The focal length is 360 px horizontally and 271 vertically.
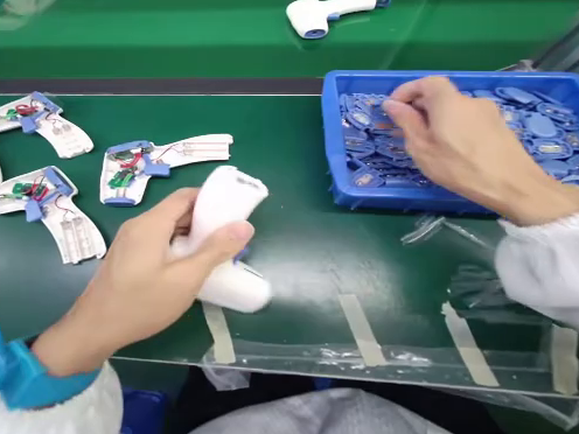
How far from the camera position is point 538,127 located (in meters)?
0.376

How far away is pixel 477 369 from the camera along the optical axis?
0.354 m

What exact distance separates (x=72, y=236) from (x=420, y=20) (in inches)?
30.32

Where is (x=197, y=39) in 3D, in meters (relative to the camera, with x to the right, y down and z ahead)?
(-0.276, -0.735, 0.990)

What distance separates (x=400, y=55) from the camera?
0.767 m

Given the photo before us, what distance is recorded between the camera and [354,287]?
366mm

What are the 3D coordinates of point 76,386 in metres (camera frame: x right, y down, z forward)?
(-0.115, 0.118, 0.219)

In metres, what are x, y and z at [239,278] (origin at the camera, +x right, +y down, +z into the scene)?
(-0.040, 0.060, 0.306)

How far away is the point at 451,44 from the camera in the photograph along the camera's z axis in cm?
71.5

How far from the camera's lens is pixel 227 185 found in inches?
9.35

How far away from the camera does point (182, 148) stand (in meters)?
0.376

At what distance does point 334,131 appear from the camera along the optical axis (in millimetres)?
335

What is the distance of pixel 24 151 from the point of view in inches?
14.57
